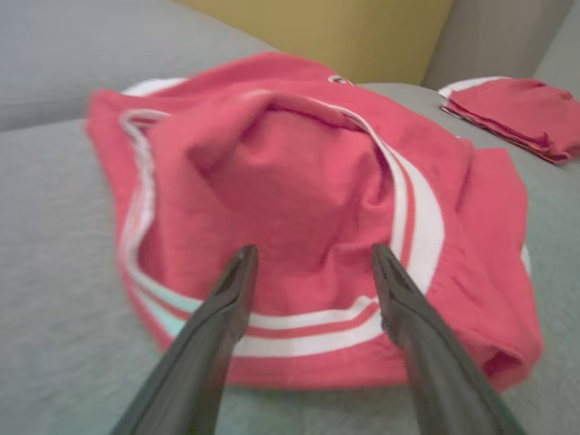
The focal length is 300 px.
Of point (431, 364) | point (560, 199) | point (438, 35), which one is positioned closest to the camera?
point (431, 364)

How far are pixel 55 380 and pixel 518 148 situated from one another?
40.3 cm

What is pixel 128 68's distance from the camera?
0.405m

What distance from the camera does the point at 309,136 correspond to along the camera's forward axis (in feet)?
0.406

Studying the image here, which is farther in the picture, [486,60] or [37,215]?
[486,60]

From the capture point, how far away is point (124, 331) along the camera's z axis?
0.332 ft

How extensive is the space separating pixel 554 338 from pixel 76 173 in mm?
254

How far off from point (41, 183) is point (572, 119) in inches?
19.92

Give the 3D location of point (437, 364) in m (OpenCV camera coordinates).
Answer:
(0.033, 0.033, 0.061)

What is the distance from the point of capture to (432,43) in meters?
0.711

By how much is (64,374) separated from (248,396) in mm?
56

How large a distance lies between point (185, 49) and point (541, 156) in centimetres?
49.8

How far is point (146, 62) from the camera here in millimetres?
420

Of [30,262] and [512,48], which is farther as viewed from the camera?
[512,48]

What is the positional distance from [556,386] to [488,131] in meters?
0.305

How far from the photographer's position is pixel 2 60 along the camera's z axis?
0.358m

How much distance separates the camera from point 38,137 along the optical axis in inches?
7.35

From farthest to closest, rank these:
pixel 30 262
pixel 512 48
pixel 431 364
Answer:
pixel 512 48 > pixel 30 262 > pixel 431 364

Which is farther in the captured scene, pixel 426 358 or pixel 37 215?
pixel 37 215

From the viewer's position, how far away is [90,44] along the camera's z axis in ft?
1.353

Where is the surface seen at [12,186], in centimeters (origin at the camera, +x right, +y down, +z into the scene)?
(-13.5, -1.5, 15.0)

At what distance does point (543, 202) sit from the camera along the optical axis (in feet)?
0.714

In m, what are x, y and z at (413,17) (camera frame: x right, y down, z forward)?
(0.258, -0.419, 0.606)
